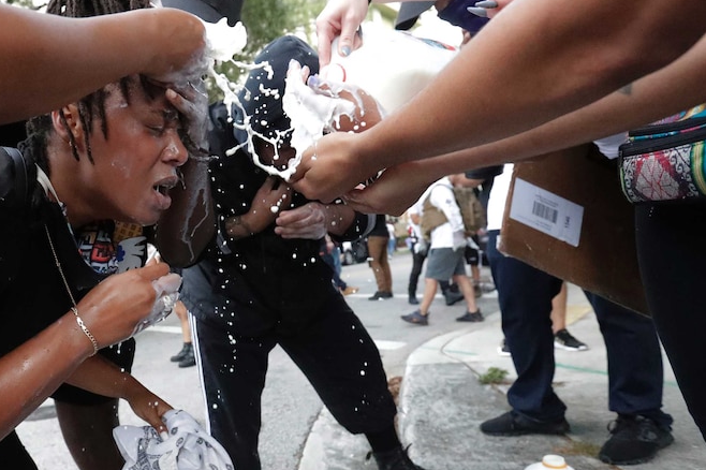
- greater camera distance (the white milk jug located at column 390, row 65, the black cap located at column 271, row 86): black cap
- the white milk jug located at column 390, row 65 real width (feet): 0.4
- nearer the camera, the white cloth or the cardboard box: white cloth
